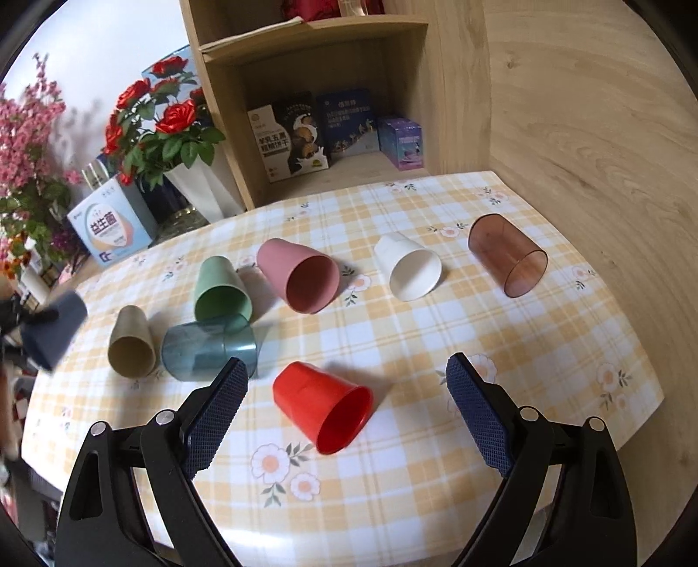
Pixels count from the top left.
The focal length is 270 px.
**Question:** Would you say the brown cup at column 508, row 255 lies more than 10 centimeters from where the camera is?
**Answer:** Yes.

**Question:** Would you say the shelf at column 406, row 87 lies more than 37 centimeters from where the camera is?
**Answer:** Yes.

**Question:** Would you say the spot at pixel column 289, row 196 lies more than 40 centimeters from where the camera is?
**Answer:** Yes.

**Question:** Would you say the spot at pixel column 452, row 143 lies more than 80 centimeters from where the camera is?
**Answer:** No.

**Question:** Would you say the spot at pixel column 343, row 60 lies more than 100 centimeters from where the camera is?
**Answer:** No.

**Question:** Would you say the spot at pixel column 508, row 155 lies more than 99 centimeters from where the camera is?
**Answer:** No.

